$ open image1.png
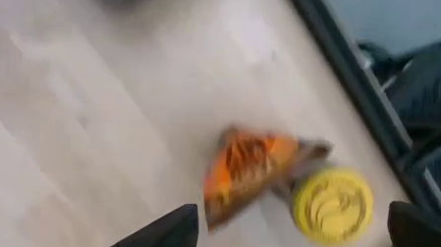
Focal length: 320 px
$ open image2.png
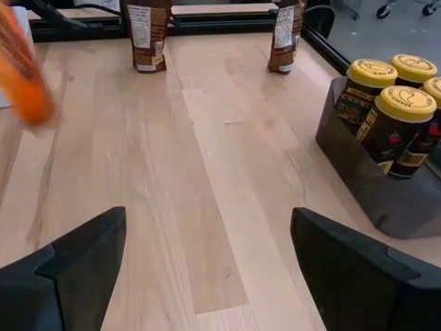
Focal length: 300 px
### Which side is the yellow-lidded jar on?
right

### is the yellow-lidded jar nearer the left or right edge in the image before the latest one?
right

